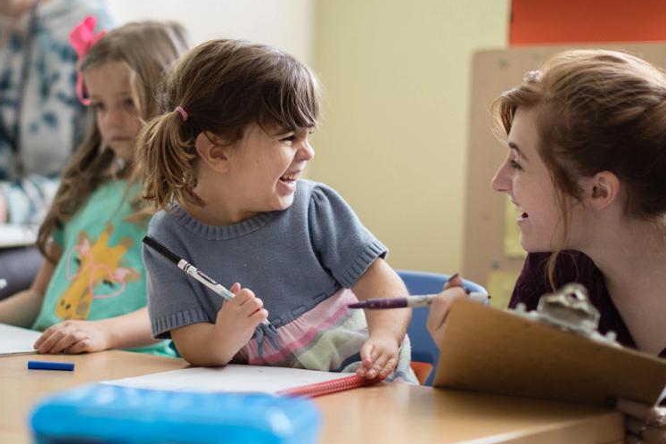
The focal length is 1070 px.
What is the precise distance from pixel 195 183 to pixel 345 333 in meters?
0.29

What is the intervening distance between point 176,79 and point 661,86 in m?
0.64

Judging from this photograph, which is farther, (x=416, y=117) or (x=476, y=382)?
(x=416, y=117)

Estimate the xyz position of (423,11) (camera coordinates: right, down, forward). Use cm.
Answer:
(32, -74, 377)

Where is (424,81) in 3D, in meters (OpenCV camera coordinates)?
(0.32, -0.49, 3.78)

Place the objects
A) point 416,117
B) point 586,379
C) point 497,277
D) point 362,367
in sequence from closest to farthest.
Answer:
point 586,379 → point 362,367 → point 497,277 → point 416,117

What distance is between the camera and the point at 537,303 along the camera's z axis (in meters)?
1.32

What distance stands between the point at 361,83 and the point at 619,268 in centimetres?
279

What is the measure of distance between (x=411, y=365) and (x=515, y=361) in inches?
27.3

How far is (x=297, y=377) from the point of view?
1138 mm

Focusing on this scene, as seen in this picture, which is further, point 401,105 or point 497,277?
point 401,105

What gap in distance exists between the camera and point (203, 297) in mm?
1372

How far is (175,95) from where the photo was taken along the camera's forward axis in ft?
4.79

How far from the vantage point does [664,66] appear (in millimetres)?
2032

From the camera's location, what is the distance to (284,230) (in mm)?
1418

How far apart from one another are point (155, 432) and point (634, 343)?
70cm

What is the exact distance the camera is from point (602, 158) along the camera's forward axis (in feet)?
3.80

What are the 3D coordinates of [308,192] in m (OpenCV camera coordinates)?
(-0.03, -0.04, 1.47)

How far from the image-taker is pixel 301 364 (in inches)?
52.9

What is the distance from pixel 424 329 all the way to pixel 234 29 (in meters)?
2.36

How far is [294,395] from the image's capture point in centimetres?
101

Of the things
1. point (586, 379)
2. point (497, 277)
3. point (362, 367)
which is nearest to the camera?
point (586, 379)
